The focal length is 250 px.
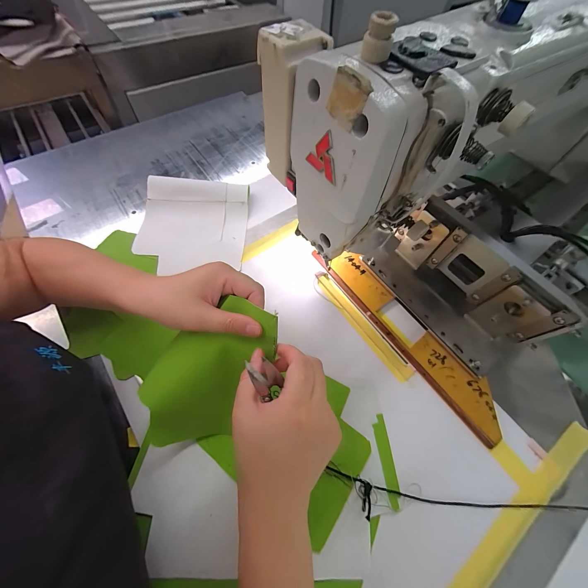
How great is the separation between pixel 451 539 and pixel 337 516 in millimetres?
120

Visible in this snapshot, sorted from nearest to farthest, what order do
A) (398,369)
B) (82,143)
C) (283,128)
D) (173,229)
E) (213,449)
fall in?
1. (283,128)
2. (213,449)
3. (398,369)
4. (173,229)
5. (82,143)

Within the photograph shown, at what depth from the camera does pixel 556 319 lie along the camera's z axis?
0.269 meters

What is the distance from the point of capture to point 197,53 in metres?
0.843

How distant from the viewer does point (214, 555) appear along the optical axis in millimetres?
244

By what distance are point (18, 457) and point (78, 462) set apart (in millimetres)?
39

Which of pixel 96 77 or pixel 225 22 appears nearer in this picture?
pixel 96 77

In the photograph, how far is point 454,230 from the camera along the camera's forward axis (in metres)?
0.312

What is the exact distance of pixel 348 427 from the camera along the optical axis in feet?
0.986

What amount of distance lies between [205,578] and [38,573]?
5.68 inches

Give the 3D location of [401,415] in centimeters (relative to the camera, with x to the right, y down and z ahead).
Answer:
(13.3, 14.9, 31.1)

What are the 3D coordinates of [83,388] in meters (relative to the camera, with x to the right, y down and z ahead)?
(-0.202, 0.090, 0.242)

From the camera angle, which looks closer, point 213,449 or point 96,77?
point 213,449

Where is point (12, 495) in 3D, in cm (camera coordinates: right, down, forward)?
(-18.7, 13.4, 16.8)

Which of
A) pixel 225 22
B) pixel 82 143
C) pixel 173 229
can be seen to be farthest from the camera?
pixel 225 22

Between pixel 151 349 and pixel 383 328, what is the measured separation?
31.6 centimetres

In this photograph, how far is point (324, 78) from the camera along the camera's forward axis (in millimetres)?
176

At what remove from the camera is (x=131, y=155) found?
1.650ft

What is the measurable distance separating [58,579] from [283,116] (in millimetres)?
389

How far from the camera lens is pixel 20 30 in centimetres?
63.7

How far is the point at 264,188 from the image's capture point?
18.48 inches

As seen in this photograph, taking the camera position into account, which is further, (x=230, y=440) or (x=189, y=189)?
(x=189, y=189)

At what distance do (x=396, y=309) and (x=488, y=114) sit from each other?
0.243m
